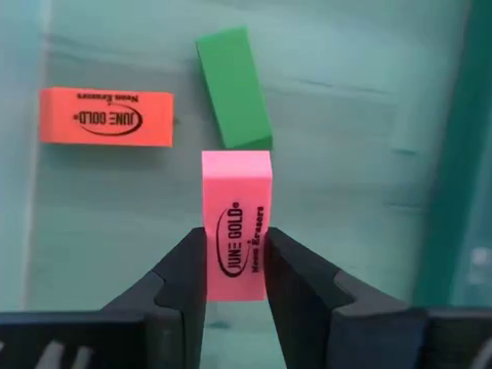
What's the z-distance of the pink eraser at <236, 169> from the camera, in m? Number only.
0.095

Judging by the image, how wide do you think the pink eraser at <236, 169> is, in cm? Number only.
1.9

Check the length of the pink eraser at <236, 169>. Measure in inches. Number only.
1.9

